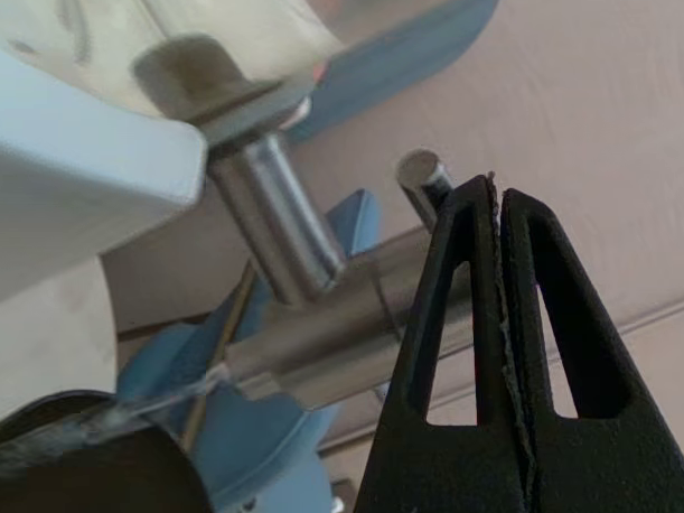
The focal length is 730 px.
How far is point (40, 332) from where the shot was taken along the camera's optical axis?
0.440 meters

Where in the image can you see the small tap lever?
(422, 176)

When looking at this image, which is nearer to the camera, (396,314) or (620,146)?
(396,314)

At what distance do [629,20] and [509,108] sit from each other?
0.217 metres

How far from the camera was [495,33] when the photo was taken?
107.1 centimetres

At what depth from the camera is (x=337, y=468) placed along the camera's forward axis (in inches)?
54.86

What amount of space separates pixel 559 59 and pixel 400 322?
40.28 inches

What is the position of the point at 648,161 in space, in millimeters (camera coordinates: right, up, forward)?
(486, 150, 1104)

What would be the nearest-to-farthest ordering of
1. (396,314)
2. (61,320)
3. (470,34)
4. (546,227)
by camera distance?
(546,227), (396,314), (61,320), (470,34)

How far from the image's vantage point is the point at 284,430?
0.724 metres

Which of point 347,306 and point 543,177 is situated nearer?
point 347,306

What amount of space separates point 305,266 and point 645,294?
1165mm

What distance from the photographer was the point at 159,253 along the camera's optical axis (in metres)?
1.338

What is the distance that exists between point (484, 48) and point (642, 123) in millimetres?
272

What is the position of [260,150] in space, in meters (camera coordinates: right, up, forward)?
(-0.016, 0.021, 0.147)

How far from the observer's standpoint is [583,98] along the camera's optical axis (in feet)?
3.556

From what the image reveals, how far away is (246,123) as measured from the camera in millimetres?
145

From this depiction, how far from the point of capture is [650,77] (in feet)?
3.456
